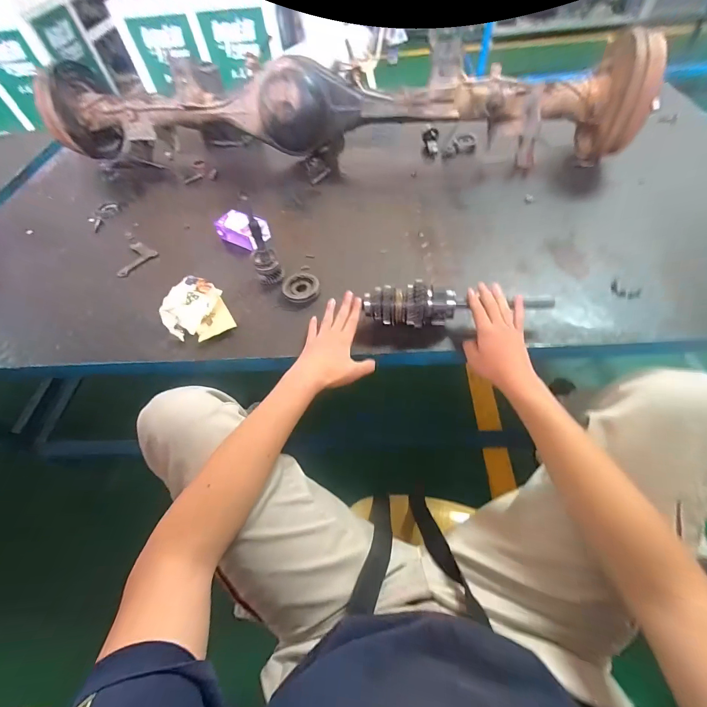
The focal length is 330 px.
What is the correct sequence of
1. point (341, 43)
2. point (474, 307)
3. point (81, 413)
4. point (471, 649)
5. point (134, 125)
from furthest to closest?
point (341, 43), point (81, 413), point (134, 125), point (474, 307), point (471, 649)

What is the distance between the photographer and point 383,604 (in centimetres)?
40.5

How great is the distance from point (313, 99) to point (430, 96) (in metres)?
0.275

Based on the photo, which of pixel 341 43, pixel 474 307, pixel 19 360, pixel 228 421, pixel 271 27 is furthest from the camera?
pixel 341 43

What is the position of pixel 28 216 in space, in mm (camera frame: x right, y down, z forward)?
(-828, -349, 842)

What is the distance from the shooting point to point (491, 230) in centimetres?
71.4

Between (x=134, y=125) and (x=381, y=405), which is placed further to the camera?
(x=134, y=125)

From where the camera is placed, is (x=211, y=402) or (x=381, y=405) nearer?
(x=211, y=402)

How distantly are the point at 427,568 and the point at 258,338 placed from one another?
1.444 feet

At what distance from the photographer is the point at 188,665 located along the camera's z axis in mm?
245

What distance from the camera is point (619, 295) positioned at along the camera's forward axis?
1.904ft

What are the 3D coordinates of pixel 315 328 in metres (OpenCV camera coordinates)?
(-0.064, -0.042, 0.559)

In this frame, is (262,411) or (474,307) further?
(474,307)

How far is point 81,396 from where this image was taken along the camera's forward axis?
1.116 m

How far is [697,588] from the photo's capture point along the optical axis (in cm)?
28.9

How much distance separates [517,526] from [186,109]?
1.217m

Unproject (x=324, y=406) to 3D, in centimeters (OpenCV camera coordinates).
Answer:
(-7.3, 13.3, 83.0)

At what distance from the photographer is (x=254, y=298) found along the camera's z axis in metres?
0.652

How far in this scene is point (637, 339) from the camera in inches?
20.73

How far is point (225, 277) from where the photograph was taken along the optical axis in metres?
0.703

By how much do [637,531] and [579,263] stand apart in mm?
506

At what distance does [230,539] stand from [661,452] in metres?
0.507

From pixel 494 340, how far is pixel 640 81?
0.634 metres
